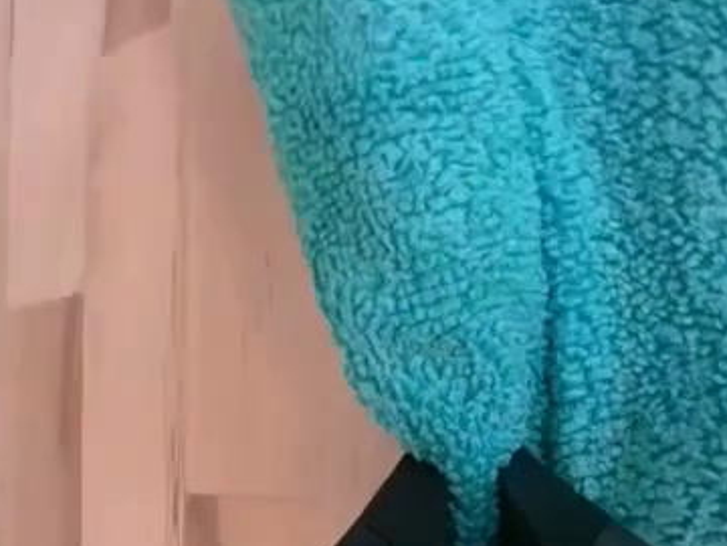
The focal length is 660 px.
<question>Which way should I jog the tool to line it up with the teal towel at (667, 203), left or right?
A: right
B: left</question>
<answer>A</answer>
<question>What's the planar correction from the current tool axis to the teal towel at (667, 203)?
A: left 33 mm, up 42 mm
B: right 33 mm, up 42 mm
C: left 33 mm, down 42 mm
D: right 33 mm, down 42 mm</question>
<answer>B</answer>
